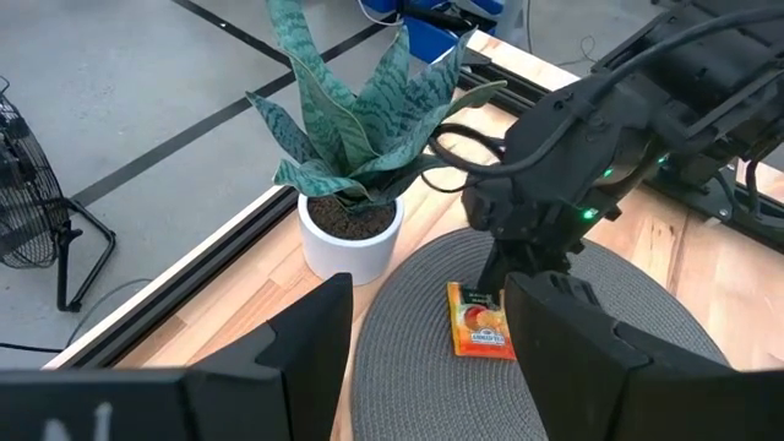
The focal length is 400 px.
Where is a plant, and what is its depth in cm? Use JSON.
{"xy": [360, 158], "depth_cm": 28.5}
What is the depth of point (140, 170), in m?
1.448
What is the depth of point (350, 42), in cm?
217.8
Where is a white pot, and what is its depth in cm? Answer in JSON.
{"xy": [336, 255], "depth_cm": 34.7}
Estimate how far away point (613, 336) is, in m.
0.068
